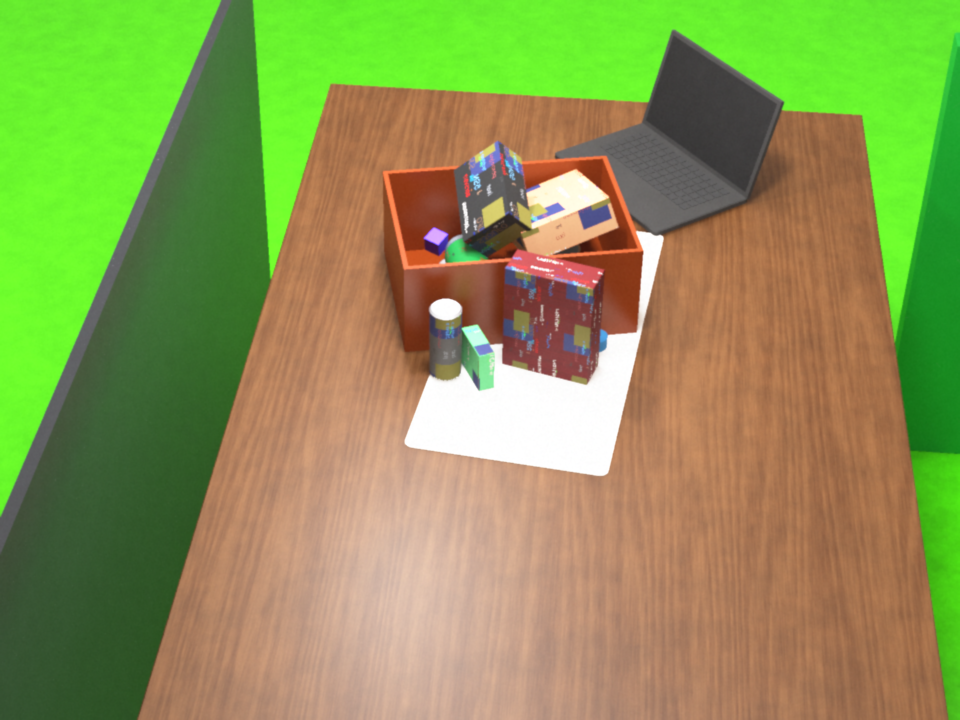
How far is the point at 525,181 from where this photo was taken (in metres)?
3.325

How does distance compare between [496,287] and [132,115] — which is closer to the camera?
[496,287]

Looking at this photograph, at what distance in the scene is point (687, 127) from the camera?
3626mm

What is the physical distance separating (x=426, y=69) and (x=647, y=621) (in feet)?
10.671

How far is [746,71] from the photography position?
566.6cm

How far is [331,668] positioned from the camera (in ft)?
8.481

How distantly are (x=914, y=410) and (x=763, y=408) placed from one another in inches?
49.95

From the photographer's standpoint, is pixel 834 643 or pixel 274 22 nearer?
pixel 834 643

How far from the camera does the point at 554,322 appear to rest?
9.943ft

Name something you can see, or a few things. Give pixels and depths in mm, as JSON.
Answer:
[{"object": "box", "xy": [478, 358], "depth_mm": 3026}]

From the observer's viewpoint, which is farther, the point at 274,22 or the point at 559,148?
the point at 274,22

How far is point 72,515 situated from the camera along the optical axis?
8.823ft

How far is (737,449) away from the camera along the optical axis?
9.732 feet

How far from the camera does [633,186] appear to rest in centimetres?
354.3

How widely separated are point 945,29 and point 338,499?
3.697 m

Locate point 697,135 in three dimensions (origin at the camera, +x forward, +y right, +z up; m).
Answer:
(3.606, 0.419, 0.433)

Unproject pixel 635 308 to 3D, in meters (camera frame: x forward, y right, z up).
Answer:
(3.166, 0.263, 0.087)

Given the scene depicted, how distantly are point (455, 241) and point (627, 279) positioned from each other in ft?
1.002
